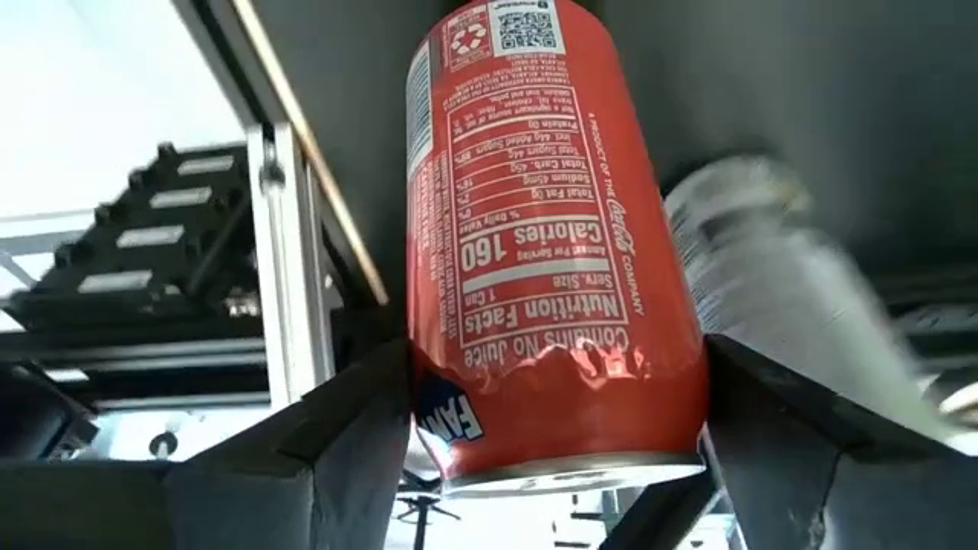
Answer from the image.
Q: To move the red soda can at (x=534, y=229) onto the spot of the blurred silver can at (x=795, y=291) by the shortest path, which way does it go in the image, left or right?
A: right
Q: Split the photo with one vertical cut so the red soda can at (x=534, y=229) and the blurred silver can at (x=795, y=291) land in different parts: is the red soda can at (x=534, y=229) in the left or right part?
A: left
